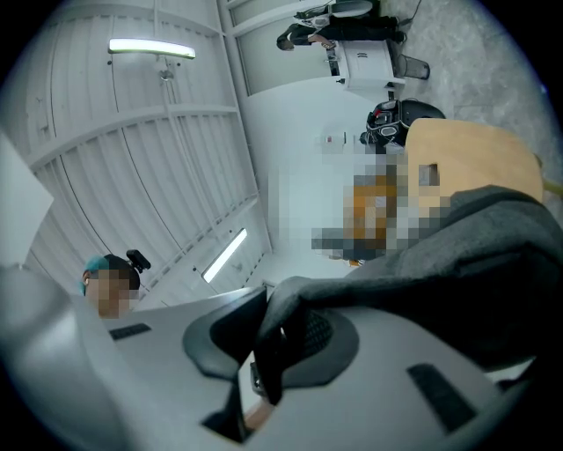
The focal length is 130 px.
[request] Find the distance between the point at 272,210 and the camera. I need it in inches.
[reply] approx. 125.2 inches
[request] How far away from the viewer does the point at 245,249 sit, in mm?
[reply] approx. 3116 millimetres
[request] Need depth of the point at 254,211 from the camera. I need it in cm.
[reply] approx. 324.0 centimetres
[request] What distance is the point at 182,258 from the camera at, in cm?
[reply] approx. 161.6 centimetres
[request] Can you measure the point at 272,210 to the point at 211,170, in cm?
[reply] approx. 165.1 centimetres
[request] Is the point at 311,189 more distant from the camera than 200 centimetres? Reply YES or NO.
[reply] YES
